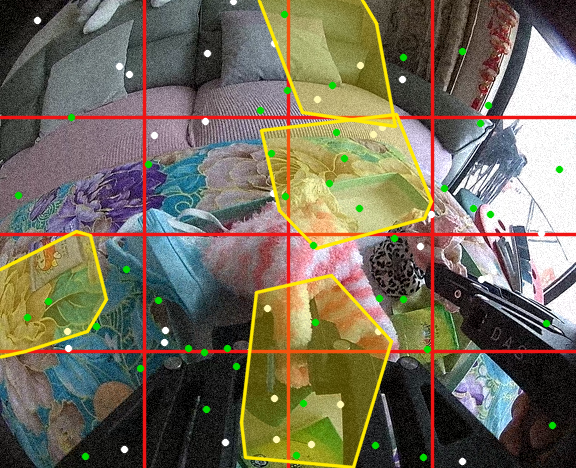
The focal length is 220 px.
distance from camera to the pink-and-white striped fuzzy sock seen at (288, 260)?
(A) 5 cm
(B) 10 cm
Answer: B
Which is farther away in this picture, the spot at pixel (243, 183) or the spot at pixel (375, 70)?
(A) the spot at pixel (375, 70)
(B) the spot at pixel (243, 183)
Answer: A
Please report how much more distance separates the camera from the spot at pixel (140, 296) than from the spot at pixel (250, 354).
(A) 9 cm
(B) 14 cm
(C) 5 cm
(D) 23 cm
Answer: A
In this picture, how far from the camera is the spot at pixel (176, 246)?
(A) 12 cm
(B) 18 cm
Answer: A
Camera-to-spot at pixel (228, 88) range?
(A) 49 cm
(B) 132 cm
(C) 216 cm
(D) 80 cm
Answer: A
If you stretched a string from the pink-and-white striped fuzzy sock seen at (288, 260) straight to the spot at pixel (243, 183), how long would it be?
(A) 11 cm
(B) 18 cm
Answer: B
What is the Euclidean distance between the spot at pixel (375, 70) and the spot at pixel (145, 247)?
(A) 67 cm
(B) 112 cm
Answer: B
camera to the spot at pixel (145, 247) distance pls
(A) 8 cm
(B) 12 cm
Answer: B
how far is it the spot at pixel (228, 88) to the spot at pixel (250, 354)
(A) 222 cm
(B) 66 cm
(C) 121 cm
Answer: B
